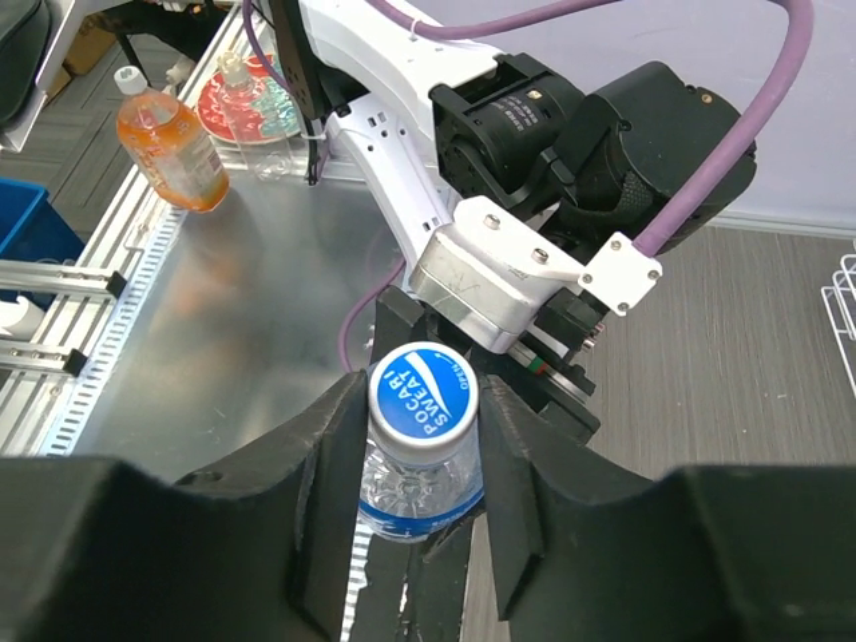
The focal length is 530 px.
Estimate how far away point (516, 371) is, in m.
0.198
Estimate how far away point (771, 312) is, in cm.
64.8
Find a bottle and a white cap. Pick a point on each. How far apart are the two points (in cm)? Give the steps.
Bottle: pixel (162, 134), depth ~ 64.2 cm
White cap: pixel (233, 67), depth ~ 64.3 cm
Offset across the image ~ 12.1 cm
Depth offset = 64.3 - 64.2 = 0.1 cm
Distance = sqrt(offset across the image**2 + depth offset**2) = sqrt(12.1**2 + 0.1**2) = 12.1 cm
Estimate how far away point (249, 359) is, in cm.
65.2
